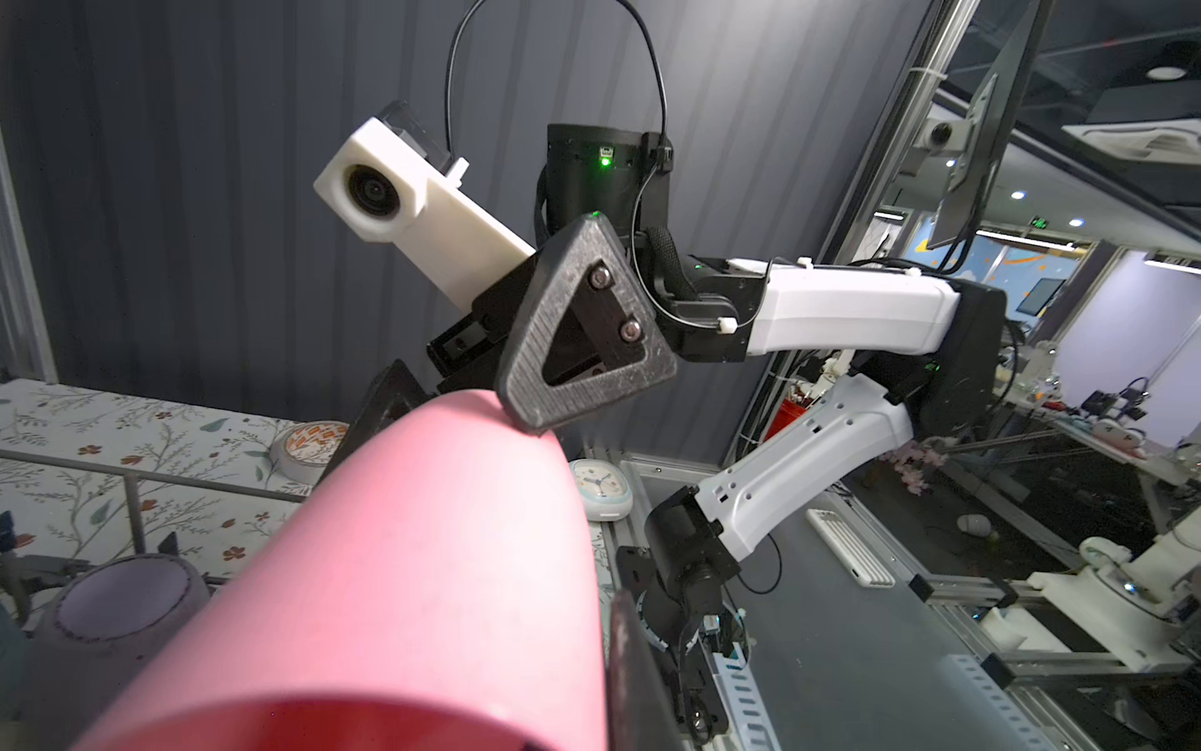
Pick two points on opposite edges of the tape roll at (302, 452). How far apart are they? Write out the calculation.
True size: about 8.2 cm
Opposite edges: (287, 477), (320, 421)
Size in pixels = sqrt((320 - 287)^2 + (477 - 421)^2) = 65 px
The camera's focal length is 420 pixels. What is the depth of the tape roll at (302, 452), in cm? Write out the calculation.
Depth = focal length * true size / size in pixels = 420 * 8.2 / 65 = 53.0 cm
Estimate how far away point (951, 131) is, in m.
0.561
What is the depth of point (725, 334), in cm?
27.6
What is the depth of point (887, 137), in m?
0.579
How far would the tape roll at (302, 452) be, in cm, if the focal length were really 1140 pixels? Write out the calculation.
Depth = focal length * true size / size in pixels = 1140 * 8.2 / 65 = 143.8 cm
